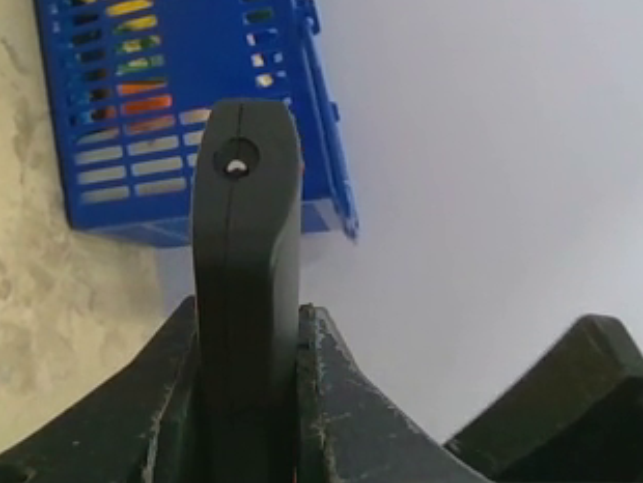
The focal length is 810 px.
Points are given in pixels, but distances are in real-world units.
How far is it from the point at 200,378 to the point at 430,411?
0.74m

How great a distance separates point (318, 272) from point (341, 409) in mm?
752

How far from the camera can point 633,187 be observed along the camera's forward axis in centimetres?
82.3

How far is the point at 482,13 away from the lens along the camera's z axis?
2.841 ft

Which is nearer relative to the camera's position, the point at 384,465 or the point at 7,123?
the point at 384,465

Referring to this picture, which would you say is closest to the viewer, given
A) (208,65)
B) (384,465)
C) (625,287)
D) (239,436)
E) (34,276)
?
(384,465)

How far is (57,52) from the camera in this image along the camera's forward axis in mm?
602

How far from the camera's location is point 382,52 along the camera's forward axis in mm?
872

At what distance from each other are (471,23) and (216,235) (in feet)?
2.71

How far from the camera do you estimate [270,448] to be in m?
0.11

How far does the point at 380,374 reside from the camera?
827 mm

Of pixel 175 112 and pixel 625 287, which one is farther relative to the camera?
pixel 625 287

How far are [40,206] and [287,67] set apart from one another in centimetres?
19.6

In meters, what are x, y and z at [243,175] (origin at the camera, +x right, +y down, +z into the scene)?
(-0.010, -0.008, 0.098)

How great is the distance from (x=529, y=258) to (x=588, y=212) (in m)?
0.07

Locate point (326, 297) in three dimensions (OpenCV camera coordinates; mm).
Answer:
(5, 57, 843)

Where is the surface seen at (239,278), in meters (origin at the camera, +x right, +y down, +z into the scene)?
(-0.009, 0.004, 0.093)

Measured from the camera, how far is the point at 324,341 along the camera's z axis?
0.12 metres

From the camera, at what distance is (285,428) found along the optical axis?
0.11 metres

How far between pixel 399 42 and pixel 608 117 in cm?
23.3

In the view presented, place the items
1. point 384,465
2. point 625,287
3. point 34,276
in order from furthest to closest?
1. point 625,287
2. point 34,276
3. point 384,465

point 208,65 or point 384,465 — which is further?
point 208,65

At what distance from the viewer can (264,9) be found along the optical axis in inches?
22.49
